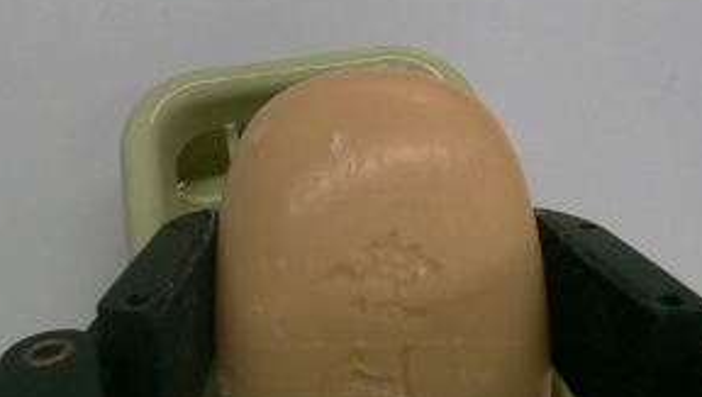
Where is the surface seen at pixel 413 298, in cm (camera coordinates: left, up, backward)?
(-0.9, -1.4, -7.5)

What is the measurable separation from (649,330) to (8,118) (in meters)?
0.16

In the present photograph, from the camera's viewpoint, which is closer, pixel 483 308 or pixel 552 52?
pixel 483 308

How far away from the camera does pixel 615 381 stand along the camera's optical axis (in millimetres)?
74

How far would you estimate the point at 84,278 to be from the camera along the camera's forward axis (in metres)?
0.13

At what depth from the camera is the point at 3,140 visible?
0.14m

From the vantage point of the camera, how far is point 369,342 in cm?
7.4

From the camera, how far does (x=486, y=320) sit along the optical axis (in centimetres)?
7.7

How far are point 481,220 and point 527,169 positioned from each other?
87 mm

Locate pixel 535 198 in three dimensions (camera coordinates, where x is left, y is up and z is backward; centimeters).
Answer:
(-5.3, 0.0, -15.7)

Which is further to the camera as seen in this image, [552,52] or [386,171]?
[552,52]

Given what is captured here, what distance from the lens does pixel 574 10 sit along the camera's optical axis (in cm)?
19.2

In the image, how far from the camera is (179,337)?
72 mm

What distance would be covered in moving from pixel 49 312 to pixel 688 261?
0.17 meters

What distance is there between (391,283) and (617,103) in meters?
0.14

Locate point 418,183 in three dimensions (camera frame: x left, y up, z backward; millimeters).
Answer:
(-10, 2, -79)

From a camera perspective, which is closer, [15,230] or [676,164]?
[15,230]

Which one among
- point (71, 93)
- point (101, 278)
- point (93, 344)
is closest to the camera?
point (93, 344)

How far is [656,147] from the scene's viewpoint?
17.0 centimetres

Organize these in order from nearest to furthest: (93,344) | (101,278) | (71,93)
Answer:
(93,344) → (101,278) → (71,93)

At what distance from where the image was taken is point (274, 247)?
0.08 meters

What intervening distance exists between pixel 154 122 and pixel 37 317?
0.187 feet

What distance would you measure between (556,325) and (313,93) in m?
0.06
